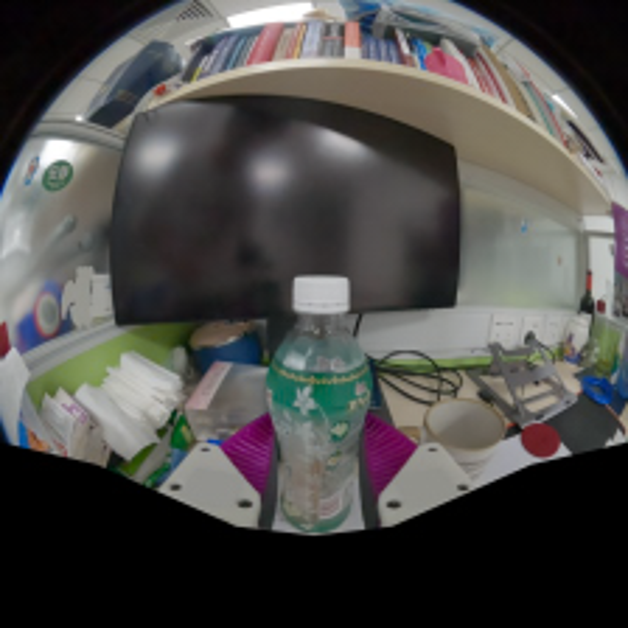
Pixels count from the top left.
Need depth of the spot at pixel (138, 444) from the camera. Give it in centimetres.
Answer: The depth of the spot at pixel (138, 444) is 15.7 cm.
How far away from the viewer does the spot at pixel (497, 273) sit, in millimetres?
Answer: Along the camera's viewing axis, the spot at pixel (497, 273) is 446 mm out.
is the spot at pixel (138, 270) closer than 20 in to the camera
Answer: Yes.
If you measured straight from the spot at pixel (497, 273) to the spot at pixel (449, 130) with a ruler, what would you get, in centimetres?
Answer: The spot at pixel (497, 273) and the spot at pixel (449, 130) are 34.0 cm apart.
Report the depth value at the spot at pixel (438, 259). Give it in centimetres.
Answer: The depth of the spot at pixel (438, 259) is 36.3 cm.
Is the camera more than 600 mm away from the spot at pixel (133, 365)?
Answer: No.
